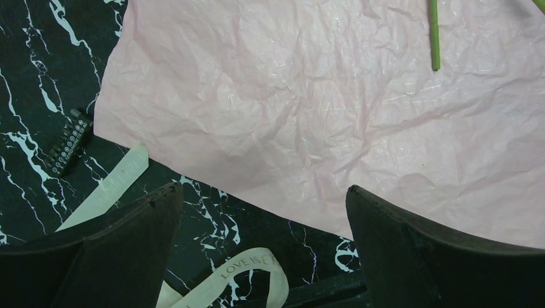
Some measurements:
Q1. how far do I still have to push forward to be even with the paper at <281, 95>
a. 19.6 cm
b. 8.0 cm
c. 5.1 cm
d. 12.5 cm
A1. d. 12.5 cm

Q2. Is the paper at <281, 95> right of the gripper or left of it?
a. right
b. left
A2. a. right

